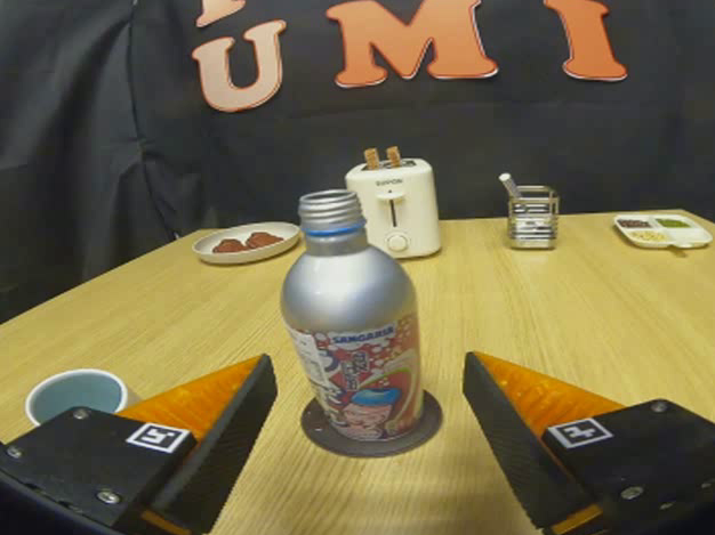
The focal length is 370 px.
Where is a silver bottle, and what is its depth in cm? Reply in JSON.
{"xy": [351, 322], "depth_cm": 17.1}
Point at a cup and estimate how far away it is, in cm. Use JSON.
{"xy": [78, 394], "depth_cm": 15.4}
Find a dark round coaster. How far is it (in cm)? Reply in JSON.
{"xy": [366, 447], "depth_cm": 20.6}
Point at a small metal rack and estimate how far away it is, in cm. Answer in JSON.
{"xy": [532, 218], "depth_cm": 53.9}
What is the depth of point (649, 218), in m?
0.51
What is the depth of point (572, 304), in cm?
35.1
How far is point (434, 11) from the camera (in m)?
0.71
